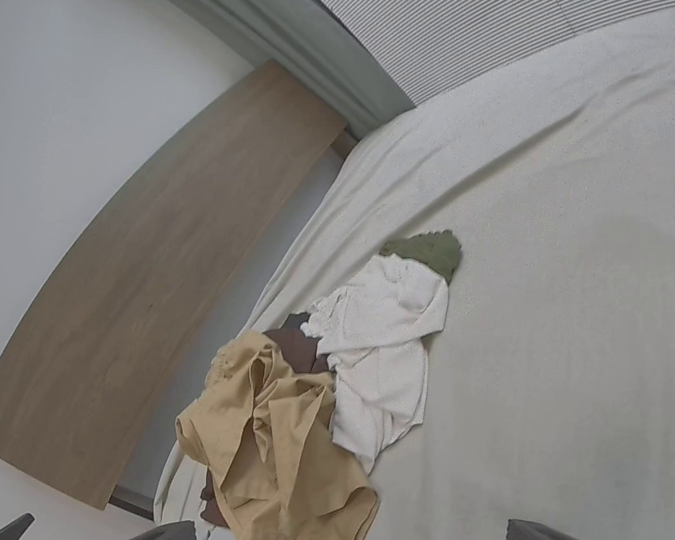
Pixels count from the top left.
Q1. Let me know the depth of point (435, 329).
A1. 36.2 cm

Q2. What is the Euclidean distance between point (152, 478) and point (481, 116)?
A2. 117.1 cm

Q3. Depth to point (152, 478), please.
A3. 68.1 cm

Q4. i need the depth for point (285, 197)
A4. 109.1 cm

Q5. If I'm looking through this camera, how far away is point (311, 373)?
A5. 42.3 cm

